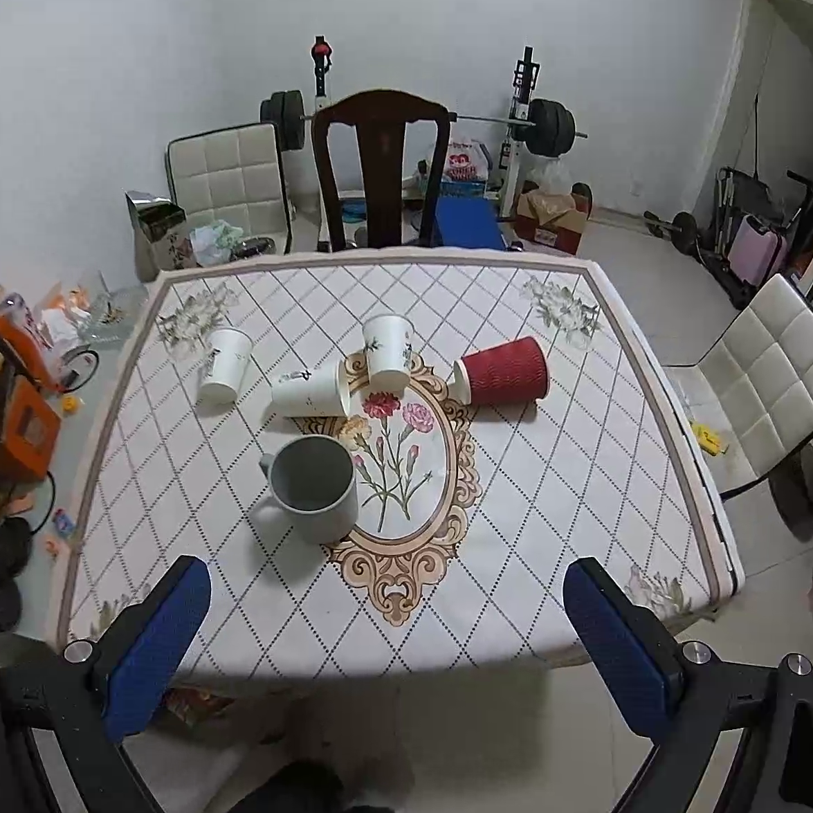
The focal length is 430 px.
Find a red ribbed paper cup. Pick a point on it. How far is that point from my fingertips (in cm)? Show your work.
Where the fingertips would meet: at (389, 556), depth ≈ 12.9 cm
Red ribbed paper cup: at (510, 372), depth ≈ 51.8 cm
Ahead = object depth - fingertip depth = 51.8 - 12.9 = 38.9 cm
Right of the fingertips ≈ 15.6 cm
Down from the fingertips ≈ -11.9 cm
Total distance = √(ahead² + right² + down²) = √(38.9² + 15.6² + (-11.9)²) = 43.6 cm
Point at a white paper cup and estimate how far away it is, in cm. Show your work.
Location: (387, 335)
Edge pixels: (388, 315), (388, 391)
Span in pixels = 391 - 315 = 76 px
True span ≈ 10.4 cm
Distance from the camera = focal length · true span / span in pixels = 430 · 10.4 / 76 = 58.8 cm
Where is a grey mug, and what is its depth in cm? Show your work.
Location: (310, 475)
Edge pixels: (280, 507), (354, 470)
Span in pixels = √((354 - 280)² + (507 - 470)²) = 83 px
True span ≈ 8.3 cm
Distance from the camera = focal length · true span / span in pixels = 430 · 8.3 / 83 = 43.0 cm
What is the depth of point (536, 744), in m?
0.859
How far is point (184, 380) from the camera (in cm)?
59.8
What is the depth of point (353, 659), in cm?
39.7
